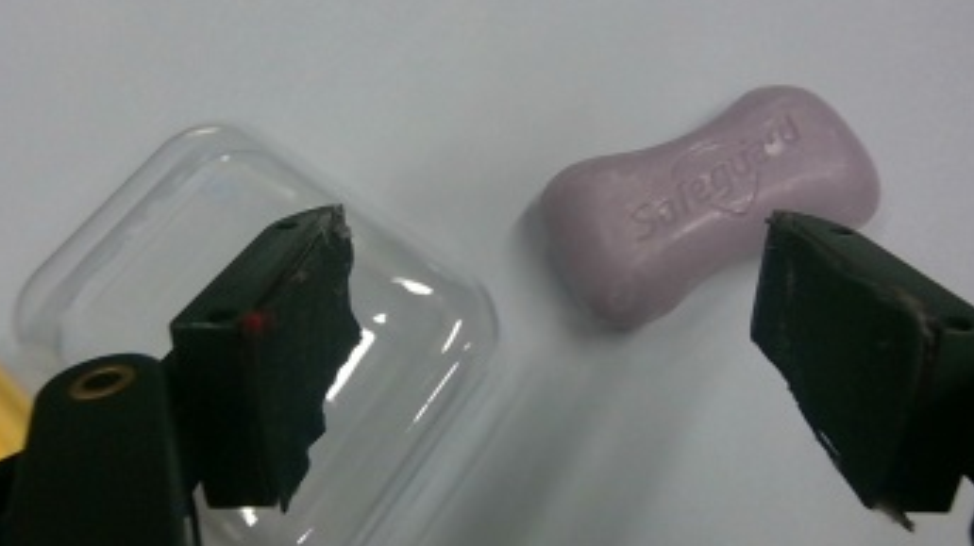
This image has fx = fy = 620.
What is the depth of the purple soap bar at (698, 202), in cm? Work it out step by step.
Actual size ≈ 8.9 cm
Edge pixels: (560, 266), (851, 133)
Apparent size = sqrt((851 - 560)^2 + (266 - 133)^2) = 320 px
Depth = focal length * actual size / apparent size = 620 * 8.9 / 320 = 17.2 cm
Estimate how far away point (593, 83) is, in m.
0.220
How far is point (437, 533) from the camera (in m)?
0.166
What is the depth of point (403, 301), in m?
0.193
